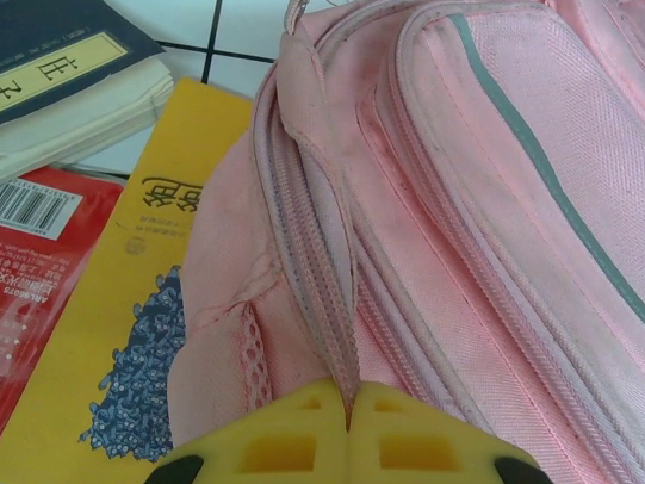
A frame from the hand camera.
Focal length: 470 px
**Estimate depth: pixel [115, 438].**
19.7 cm

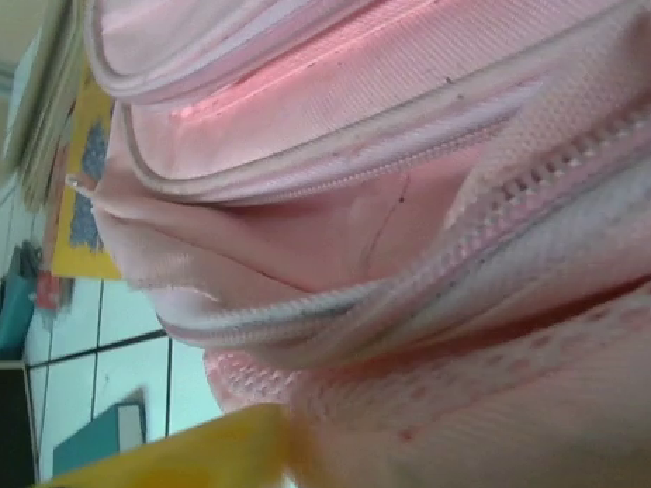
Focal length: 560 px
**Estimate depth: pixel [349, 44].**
12.2 cm

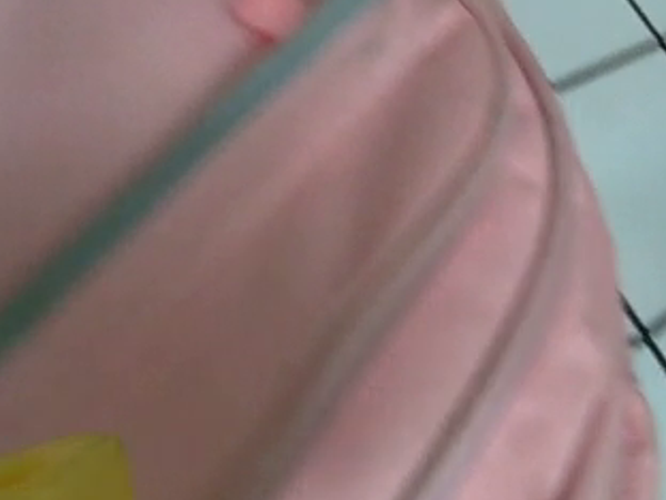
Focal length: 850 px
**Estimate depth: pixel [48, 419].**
17.5 cm

